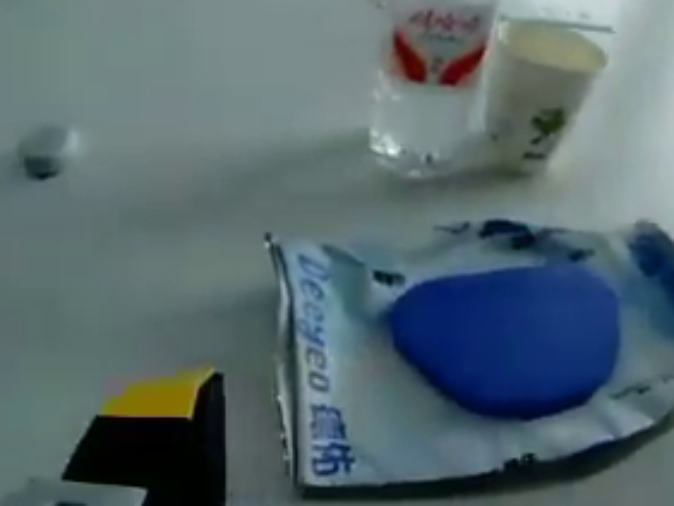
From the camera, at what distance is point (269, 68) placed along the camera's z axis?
35.4 cm

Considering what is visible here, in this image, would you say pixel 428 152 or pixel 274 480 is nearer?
pixel 274 480

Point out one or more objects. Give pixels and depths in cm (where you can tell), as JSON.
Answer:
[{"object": "worktop", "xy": [121, 75], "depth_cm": 33.4}, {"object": "water bottle", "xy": [437, 39]}, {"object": "small cap", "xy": [46, 147], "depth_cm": 26.1}]

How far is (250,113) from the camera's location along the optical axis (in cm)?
31.6

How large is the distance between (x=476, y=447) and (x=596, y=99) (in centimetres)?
32.8

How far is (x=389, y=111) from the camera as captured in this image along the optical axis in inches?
10.17

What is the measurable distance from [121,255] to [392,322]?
0.132 m

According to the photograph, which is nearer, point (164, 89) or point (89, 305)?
point (89, 305)

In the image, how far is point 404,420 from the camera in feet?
0.609

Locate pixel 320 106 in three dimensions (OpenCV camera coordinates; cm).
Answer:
(-1.3, -9.5, 32.6)

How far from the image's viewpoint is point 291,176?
0.918 ft

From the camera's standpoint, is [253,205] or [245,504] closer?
[245,504]

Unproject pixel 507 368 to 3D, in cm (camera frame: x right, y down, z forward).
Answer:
(6.7, 4.8, 19.6)

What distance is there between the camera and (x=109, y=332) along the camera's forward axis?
0.207m

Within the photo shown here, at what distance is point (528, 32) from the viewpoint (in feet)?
0.899

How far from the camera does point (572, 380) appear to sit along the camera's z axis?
0.192 meters

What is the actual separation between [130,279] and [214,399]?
0.134 metres

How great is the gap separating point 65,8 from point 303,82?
275 millimetres
